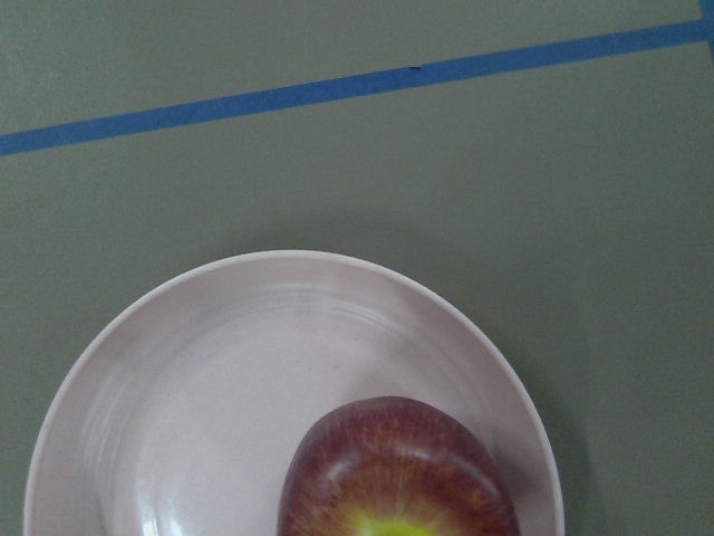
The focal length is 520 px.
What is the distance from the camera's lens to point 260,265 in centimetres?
20.3

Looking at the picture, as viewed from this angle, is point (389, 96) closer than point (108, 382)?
No

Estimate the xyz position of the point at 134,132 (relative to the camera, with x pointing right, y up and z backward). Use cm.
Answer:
(-10.3, 6.4, -23.9)

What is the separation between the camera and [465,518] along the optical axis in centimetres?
14.7

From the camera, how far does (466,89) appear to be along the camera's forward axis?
9.08 inches

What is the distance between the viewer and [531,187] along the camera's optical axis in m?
0.225

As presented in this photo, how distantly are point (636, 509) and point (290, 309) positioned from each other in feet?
0.536

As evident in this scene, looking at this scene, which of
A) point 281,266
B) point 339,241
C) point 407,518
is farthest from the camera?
point 339,241

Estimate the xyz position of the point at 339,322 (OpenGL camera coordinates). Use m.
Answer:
(-0.007, -0.022, -0.217)

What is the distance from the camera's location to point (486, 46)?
232 mm

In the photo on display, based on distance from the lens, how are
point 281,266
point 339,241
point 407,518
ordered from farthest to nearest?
point 339,241 > point 281,266 > point 407,518

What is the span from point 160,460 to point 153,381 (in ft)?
0.111

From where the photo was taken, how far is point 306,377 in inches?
8.62

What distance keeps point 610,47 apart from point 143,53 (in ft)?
0.697

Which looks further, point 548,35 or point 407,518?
point 548,35

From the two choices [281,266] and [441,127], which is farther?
[441,127]

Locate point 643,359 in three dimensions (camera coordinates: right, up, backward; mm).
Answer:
(119, -37, -215)

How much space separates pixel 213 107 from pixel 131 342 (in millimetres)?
110

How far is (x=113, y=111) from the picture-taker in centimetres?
24.0

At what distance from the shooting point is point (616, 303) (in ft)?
0.715

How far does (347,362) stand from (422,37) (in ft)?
0.489

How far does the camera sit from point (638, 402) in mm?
214

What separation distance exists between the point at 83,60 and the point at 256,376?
16.9 centimetres
